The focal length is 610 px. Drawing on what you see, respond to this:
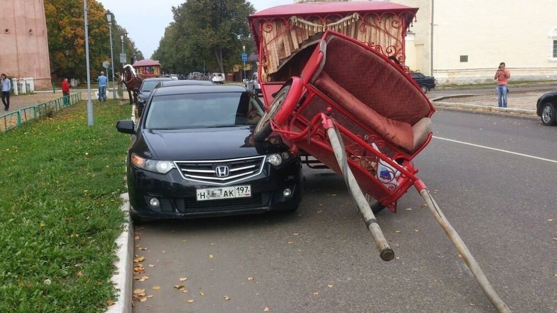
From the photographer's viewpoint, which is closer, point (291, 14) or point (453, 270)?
point (453, 270)

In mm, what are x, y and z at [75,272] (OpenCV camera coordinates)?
(-1659, 948, 4949)

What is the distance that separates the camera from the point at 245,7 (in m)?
79.5

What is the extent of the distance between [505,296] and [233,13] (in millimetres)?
77918

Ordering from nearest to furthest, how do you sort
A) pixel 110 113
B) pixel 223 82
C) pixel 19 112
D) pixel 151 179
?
pixel 151 179
pixel 19 112
pixel 110 113
pixel 223 82

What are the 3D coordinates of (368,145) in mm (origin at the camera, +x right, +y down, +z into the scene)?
(878, -109, 5908)

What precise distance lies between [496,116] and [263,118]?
15397 millimetres

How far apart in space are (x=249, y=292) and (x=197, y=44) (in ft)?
246

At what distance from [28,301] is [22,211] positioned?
9.58 ft

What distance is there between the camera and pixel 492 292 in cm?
420

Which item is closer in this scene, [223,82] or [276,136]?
[276,136]

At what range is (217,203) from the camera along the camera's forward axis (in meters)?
6.49

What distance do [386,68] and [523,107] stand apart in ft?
61.1

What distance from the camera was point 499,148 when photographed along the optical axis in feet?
40.8

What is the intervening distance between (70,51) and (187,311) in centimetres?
7450

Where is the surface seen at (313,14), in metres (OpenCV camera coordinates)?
(0.60, -2.45, 10.48)

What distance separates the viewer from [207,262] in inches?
223

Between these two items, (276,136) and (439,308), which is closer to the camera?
(439,308)

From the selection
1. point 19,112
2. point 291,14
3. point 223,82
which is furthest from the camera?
point 223,82

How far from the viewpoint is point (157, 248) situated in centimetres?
616

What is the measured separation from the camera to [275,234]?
653 centimetres

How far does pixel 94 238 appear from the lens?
19.5 ft

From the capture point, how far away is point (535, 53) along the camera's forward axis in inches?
1970
